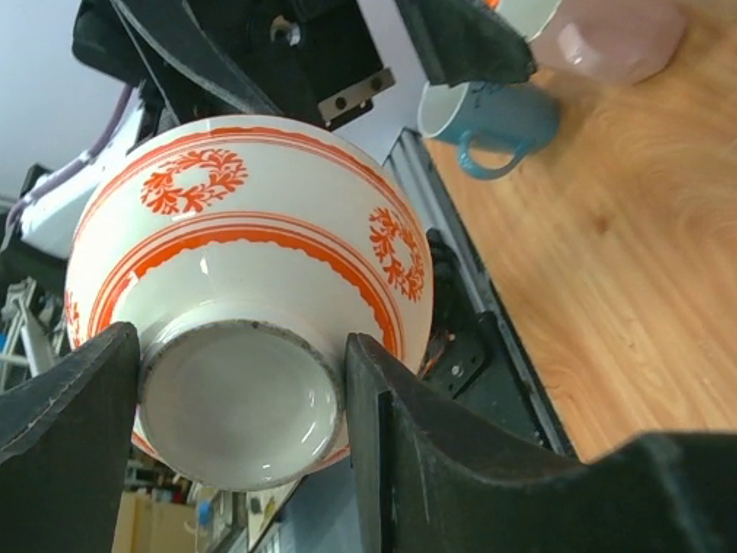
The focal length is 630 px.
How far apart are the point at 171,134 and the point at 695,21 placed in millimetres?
445

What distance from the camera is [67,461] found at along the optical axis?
91mm

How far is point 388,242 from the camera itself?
0.536 ft

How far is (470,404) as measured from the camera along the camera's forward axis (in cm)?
59.6

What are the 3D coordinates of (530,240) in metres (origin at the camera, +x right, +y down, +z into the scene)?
(0.139, -0.033, 0.580)

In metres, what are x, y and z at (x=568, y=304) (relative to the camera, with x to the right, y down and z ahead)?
(0.153, 0.021, 0.520)

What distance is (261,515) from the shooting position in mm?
959

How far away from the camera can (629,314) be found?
18.31 inches

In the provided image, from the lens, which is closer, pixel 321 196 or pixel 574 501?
pixel 574 501

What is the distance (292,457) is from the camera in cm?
15.1

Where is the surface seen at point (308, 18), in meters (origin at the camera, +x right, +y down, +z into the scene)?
(-0.027, -0.113, 0.270)

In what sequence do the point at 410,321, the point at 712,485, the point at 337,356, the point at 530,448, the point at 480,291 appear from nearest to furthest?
the point at 712,485 < the point at 530,448 < the point at 337,356 < the point at 410,321 < the point at 480,291

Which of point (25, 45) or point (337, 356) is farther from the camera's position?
point (25, 45)

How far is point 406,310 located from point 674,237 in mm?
342

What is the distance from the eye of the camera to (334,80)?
29.4cm

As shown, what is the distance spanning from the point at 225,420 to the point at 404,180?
71.3 centimetres

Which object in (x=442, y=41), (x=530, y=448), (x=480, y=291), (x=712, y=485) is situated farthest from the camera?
(x=480, y=291)

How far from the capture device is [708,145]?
0.443 meters

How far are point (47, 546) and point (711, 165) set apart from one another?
1.489 feet

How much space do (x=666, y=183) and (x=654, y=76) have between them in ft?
0.301

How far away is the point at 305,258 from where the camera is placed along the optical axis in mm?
144

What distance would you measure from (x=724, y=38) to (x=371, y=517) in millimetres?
457

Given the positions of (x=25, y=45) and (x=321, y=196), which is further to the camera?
(x=25, y=45)
